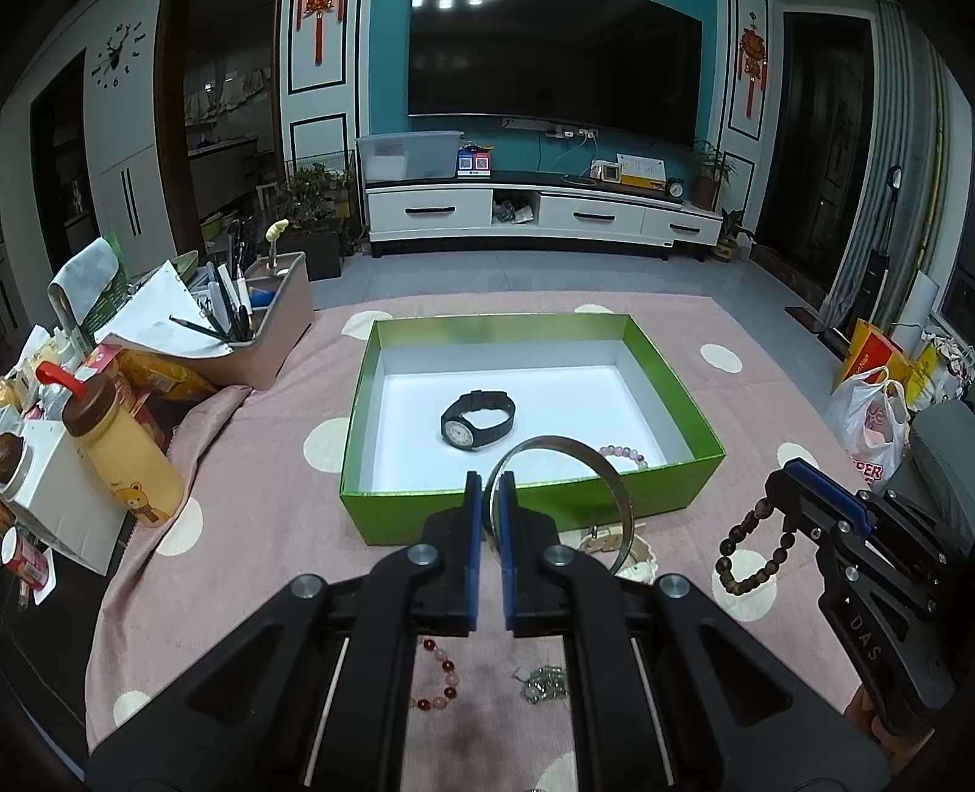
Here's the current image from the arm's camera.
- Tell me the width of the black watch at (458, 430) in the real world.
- 76mm
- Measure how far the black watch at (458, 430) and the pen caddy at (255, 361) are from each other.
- 242mm
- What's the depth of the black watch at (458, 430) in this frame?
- 326mm
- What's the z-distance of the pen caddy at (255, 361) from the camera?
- 357mm
